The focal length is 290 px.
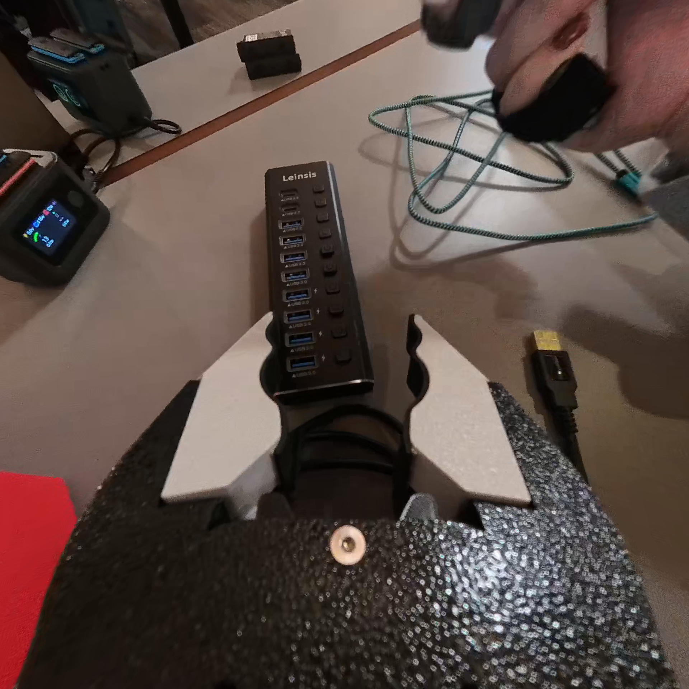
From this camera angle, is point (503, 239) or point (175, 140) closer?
point (503, 239)

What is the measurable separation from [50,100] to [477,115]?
2.08 m

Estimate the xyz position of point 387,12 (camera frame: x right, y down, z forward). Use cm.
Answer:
(5.1, -40.0, 34.8)

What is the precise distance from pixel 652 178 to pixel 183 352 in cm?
26.8

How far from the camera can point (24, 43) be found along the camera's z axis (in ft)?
3.56

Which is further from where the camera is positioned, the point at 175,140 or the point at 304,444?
the point at 175,140

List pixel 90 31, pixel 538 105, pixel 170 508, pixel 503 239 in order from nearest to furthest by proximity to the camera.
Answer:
pixel 170 508
pixel 538 105
pixel 503 239
pixel 90 31

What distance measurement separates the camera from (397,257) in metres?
0.20

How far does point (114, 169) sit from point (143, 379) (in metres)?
0.21

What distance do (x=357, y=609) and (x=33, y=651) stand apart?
0.05m

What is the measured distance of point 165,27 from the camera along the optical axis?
204.8 centimetres

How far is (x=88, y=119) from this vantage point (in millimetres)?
268

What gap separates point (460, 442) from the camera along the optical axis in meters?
0.07

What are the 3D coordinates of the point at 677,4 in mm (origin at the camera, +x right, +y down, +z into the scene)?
(115, -117, 100)

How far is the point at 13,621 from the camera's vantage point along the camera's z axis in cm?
9.2

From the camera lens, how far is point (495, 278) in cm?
18.4

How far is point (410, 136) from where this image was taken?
0.24 meters

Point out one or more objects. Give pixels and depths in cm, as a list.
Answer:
- black hub [317, 283]: 16.3 cm
- grey table [186, 298]: 19.3 cm
